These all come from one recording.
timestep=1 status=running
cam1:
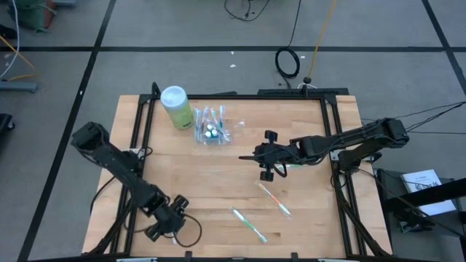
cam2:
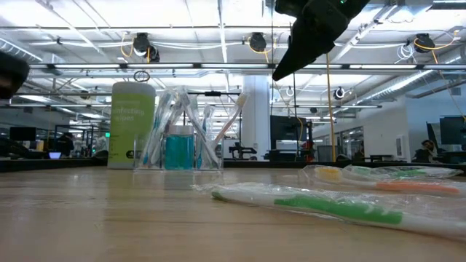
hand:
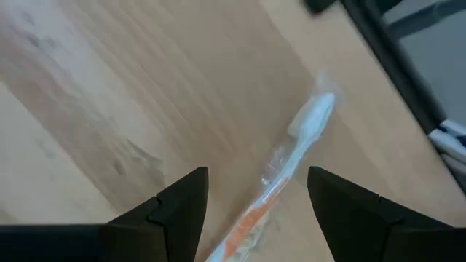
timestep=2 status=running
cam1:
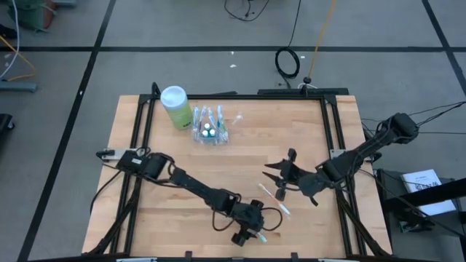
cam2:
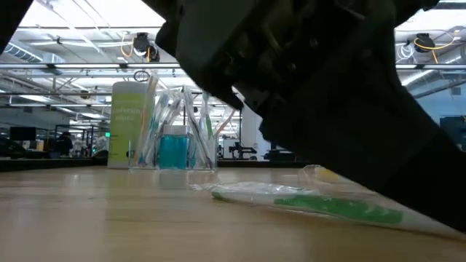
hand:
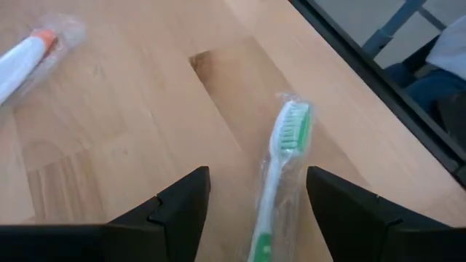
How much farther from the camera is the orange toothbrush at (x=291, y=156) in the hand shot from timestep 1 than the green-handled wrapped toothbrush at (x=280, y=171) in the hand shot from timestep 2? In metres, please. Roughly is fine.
0.03 m.
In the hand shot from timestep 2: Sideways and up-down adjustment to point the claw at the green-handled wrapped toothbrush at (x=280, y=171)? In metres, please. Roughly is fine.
0.01 m right, then 0.00 m up.
